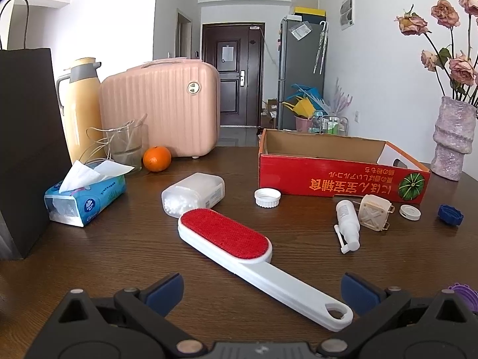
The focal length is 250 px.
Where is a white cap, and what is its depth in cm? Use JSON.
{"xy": [267, 198], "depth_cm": 38.5}
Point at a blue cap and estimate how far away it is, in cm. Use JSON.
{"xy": [447, 213], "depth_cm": 35.6}
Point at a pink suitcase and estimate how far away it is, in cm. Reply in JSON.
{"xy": [177, 92], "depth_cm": 48.1}
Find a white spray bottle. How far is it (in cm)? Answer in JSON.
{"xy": [348, 227], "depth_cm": 30.4}
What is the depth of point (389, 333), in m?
0.060
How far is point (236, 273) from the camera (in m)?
0.247
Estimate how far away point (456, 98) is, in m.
0.472
